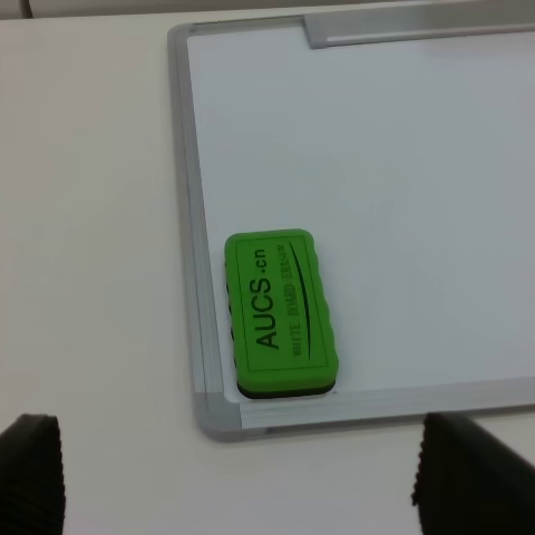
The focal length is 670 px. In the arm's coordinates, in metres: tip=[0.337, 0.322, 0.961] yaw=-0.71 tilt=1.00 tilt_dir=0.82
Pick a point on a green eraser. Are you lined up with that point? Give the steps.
Green eraser: at (283, 315)
Where the gripper would land, going straight down: below the picture
Gap right in the picture ≈ 0.047 m
Gap up in the picture ≈ 0.159 m
Picture right, in the arm's axes = (cos(yaw), sin(yaw)) = (cos(-0.71), sin(-0.71)) = (0.758, -0.652)
Picture up, in the arm's axes = (-sin(yaw), cos(yaw)) = (0.652, 0.758)
Move = gap right × picture right + gap up × picture up = 0.047 × (0.758, -0.652) + 0.159 × (0.652, 0.758) = (0.139, 0.090) m
New position = tip + move = (0.337, 0.322) + (0.139, 0.090) = (0.476, 0.412) m
Distance to move = √(0.139² + 0.090²) = 0.166 m
Lined up (within 0.02 m)? 0.166 ≥ 0.02, so no
